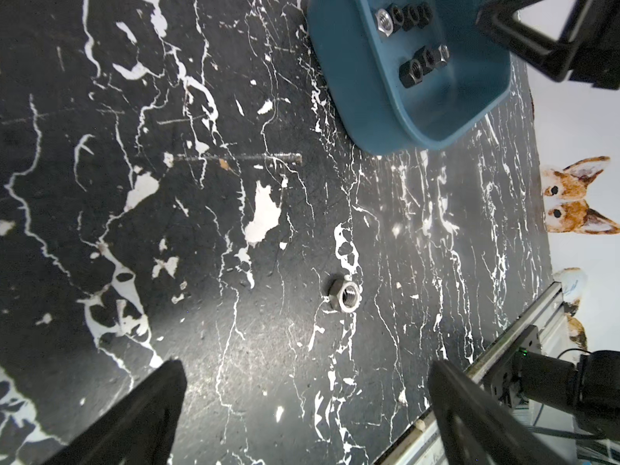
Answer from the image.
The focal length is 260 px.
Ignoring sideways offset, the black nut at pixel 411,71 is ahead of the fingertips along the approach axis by 25 centimetres.
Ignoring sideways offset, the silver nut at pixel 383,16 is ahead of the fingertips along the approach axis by 25 centimetres.
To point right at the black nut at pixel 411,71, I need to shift 11 centimetres right and 10 centimetres up.
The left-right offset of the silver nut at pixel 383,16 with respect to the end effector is 7 centimetres right.
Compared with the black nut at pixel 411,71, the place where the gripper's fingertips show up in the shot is lower.
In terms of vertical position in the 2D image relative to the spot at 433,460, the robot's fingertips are further up.
